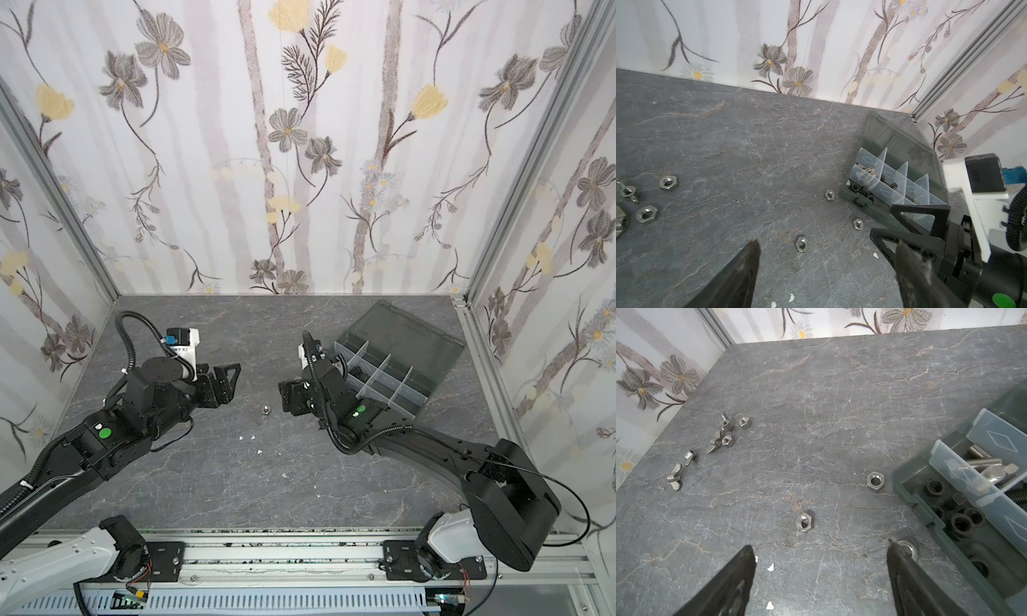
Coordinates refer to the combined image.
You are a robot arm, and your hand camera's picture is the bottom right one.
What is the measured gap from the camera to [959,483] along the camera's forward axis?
0.700ft

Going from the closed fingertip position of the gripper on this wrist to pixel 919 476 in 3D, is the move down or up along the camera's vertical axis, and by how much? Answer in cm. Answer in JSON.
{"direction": "up", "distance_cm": 2.8}

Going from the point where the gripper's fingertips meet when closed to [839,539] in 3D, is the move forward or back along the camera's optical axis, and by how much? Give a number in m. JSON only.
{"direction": "forward", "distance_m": 0.150}

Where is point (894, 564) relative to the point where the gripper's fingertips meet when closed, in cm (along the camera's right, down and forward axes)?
(3.9, 0.2, -0.4)

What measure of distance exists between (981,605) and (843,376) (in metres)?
0.386

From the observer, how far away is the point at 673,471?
38.6 cm

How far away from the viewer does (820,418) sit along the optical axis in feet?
1.135

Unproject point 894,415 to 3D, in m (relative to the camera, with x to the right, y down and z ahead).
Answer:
(0.127, -0.077, 0.302)

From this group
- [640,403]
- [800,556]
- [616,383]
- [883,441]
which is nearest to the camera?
[800,556]

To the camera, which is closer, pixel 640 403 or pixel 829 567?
pixel 829 567

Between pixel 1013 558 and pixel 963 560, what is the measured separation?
2.96 inches

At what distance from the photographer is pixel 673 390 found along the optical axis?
0.533 m

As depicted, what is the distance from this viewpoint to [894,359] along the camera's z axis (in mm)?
355

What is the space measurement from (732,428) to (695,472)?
12.0 cm

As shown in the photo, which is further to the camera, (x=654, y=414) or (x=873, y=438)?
(x=654, y=414)

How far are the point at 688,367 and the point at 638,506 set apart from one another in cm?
41.6

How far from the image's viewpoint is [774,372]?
459 millimetres

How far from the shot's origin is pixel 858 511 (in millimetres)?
254

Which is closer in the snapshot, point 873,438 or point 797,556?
point 797,556

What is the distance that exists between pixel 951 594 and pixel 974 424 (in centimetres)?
19.0

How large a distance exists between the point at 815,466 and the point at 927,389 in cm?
23.4

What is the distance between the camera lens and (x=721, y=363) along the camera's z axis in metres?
0.572

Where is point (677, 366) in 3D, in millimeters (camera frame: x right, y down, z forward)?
(-449, -279, 530)

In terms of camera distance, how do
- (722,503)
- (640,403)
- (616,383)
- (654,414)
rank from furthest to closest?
(654,414) → (640,403) → (616,383) → (722,503)

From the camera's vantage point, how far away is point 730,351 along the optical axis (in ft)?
1.933

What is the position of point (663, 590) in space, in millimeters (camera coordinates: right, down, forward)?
(-261, 198, 291)

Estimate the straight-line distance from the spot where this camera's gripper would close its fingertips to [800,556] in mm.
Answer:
176
